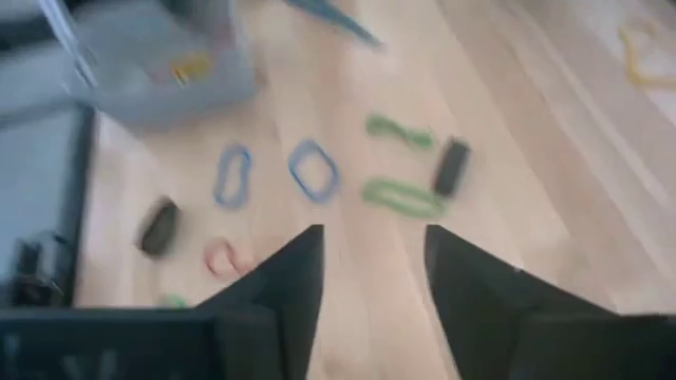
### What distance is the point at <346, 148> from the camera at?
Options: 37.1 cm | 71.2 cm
37.1 cm

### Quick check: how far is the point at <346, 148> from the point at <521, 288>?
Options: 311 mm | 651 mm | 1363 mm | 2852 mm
311 mm

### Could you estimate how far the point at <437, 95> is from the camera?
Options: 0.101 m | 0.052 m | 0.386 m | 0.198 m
0.386 m

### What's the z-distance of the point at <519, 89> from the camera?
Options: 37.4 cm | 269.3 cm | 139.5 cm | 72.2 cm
37.4 cm

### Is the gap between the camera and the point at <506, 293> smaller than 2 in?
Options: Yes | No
No

